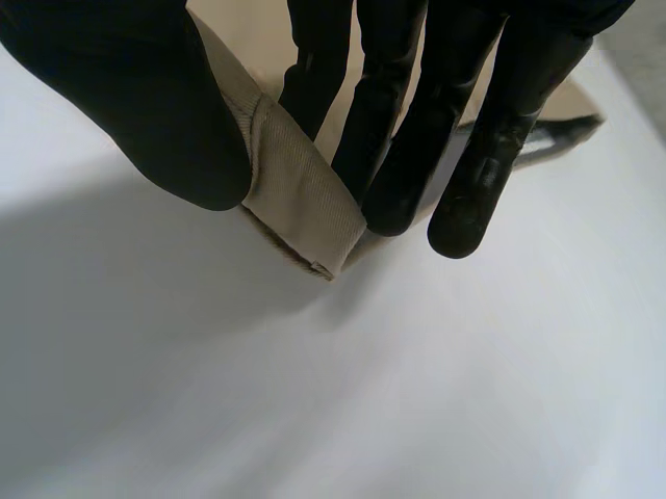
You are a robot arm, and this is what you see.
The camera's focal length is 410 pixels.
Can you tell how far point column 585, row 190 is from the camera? approx. 0.476 metres
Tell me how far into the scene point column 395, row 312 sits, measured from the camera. approx. 0.313 metres
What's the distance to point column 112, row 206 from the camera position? approx. 0.247 metres
